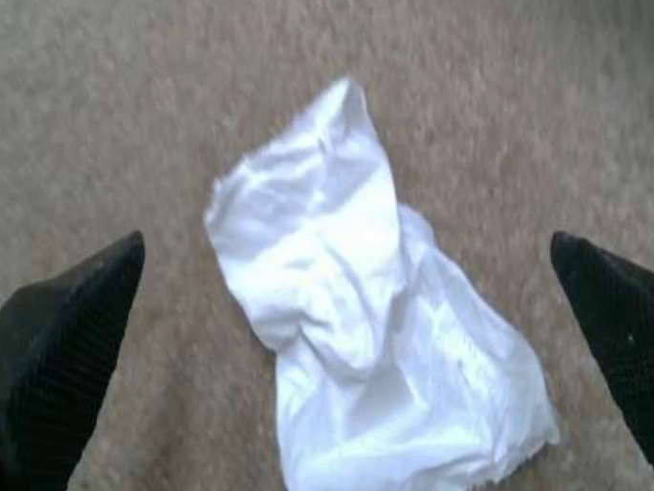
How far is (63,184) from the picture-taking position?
0.164 metres

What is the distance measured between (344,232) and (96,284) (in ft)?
0.260

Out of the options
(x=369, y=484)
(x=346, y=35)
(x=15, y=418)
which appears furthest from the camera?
(x=346, y=35)

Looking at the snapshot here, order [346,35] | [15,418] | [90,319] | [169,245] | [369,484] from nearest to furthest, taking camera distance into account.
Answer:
1. [15,418]
2. [90,319]
3. [369,484]
4. [169,245]
5. [346,35]

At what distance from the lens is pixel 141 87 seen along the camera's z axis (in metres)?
0.176

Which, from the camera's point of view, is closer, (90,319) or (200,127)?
(90,319)

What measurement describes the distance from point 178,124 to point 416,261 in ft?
0.313

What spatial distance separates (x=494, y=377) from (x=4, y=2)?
0.219m

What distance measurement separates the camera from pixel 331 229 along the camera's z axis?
153 mm

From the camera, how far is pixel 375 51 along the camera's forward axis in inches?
7.25

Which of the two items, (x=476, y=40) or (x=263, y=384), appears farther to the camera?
(x=476, y=40)

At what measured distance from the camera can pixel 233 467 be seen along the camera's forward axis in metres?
0.143

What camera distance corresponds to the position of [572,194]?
0.561 ft

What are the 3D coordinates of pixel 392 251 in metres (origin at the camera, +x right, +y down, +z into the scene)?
(0.021, 0.002, 0.149)

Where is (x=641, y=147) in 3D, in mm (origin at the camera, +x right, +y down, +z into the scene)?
(117, -28, 177)

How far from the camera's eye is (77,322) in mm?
87

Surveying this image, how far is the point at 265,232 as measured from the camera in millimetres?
155

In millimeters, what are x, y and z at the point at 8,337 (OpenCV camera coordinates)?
(-56, 12, 79)

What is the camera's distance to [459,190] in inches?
6.69

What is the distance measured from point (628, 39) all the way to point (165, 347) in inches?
7.81

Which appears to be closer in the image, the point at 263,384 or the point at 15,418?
the point at 15,418

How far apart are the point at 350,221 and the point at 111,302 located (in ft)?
0.256

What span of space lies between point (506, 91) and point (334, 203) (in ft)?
0.260
